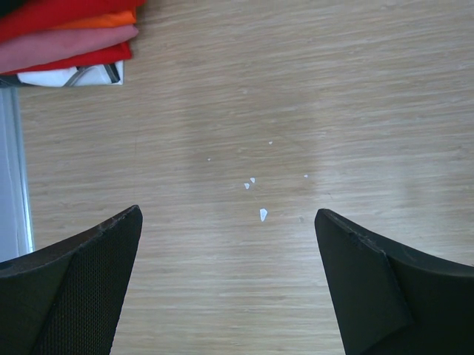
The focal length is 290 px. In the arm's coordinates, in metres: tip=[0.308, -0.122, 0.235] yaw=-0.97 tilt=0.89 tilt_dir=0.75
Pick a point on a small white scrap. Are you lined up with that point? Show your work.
Small white scrap: at (264, 212)
Going straight down, the gripper lands at: (264, 193)
Error right in the image ≈ 0.000 m
Error up in the image ≈ -0.024 m
Image right, in the arm's axes = (cos(yaw), sin(yaw)) = (cos(-0.97), sin(-0.97)) = (0.565, -0.825)
Image up, in the arm's axes = (-sin(yaw), cos(yaw)) = (0.825, 0.565)
Move = error right · image right + error up · image up = 0.000 · (0.565, -0.825) + (-0.024) · (0.825, 0.565) = (-0.020, -0.014) m
New position = tip + move = (0.308, -0.122) + (-0.020, -0.014) = (0.288, -0.136) m
Distance to move = √((-0.020)² + (-0.014)²) = 0.024 m
Lined up (within 0.02 m)? 0.024 ≥ 0.02, so no
